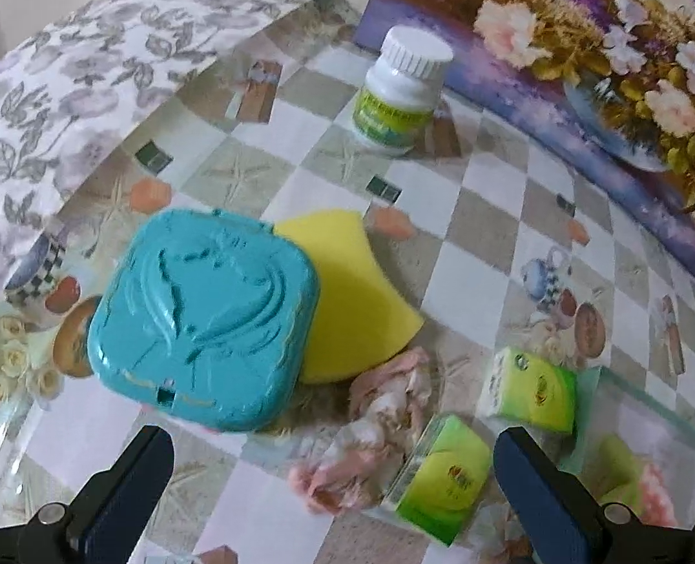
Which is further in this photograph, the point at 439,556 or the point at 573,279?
the point at 573,279

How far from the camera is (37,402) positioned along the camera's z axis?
171 mm

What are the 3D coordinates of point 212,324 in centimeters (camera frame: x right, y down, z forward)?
(-4.7, 1.5, 13.3)

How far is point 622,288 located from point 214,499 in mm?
401

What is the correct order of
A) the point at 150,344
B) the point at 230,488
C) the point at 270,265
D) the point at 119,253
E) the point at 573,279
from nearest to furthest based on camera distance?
the point at 150,344
the point at 270,265
the point at 230,488
the point at 119,253
the point at 573,279

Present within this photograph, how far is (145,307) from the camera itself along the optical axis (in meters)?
0.132

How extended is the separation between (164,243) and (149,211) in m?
0.122

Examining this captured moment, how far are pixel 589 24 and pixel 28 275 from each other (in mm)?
538

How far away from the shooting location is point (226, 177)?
27.4 cm

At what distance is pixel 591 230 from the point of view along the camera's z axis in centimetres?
36.0

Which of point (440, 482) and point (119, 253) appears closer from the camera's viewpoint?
point (440, 482)

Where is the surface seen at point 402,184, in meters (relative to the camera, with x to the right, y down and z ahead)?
(0.044, -0.080, 0.314)

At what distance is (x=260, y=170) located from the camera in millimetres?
284

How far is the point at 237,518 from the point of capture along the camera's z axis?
0.585ft

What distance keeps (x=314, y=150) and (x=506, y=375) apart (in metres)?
0.221

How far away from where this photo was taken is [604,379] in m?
0.255

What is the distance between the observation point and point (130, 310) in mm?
130

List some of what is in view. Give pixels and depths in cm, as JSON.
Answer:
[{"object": "teal box", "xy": [204, 321], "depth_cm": 13.4}, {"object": "green tissue pack", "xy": [440, 479], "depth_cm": 18.6}, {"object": "crumpled pink cloth", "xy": [372, 431], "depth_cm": 18.5}, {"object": "white pill bottle", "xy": [401, 92], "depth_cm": 26.3}, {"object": "yellow sponge", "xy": [352, 308], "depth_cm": 21.9}, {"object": "table", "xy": [488, 205], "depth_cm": 33.0}]
